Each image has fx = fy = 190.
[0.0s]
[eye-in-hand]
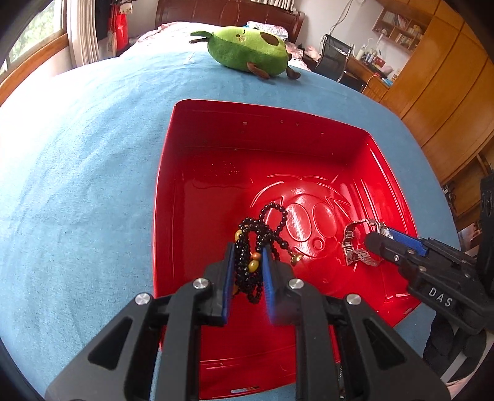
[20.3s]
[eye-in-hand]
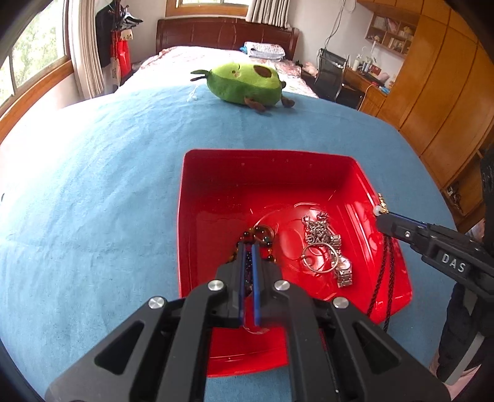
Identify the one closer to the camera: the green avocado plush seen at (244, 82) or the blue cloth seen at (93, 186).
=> Pretty sure it's the blue cloth.
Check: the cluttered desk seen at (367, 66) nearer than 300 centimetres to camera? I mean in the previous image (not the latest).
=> yes
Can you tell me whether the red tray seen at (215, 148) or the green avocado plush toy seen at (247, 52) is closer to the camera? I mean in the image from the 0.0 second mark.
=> The red tray, by the look of it.
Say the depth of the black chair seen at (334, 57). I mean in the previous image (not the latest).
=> Roughly 148.4 centimetres from the viewpoint.
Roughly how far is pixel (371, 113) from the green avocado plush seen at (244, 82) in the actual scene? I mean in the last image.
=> Roughly 211.9 centimetres.
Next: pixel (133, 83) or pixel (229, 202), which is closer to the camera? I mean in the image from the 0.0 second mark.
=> Pixel (229, 202) is in front.
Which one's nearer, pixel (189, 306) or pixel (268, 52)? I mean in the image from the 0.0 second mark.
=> Should be pixel (189, 306).
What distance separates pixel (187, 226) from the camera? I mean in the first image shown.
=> I'd say 17.0 centimetres.
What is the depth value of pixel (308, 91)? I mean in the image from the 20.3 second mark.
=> The camera is 144.7 centimetres from pixel (308, 91).
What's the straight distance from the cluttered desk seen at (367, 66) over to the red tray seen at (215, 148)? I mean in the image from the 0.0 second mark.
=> I'd say 271.9 centimetres.
